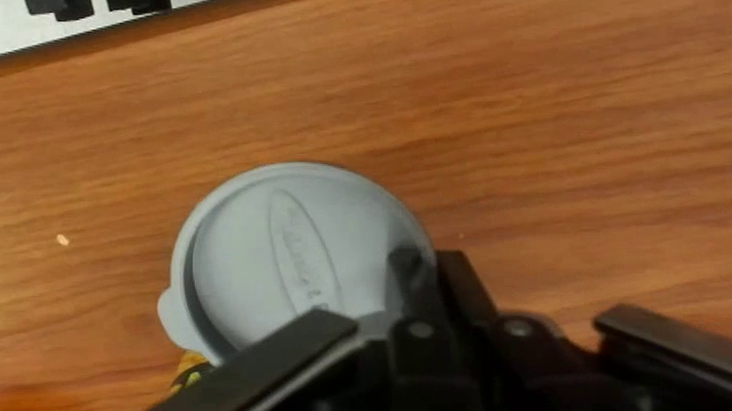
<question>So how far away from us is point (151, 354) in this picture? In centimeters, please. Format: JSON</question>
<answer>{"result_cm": 30.9}</answer>
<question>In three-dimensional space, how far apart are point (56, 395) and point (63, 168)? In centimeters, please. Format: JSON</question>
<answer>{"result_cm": 11.1}</answer>
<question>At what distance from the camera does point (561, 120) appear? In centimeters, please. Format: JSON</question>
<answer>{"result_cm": 27.0}</answer>
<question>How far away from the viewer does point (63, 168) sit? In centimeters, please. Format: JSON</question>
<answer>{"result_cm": 28.4}</answer>
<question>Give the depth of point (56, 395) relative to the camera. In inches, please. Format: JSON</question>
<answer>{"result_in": 12.5}</answer>
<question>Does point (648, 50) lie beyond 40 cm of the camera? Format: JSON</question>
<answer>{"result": false}</answer>
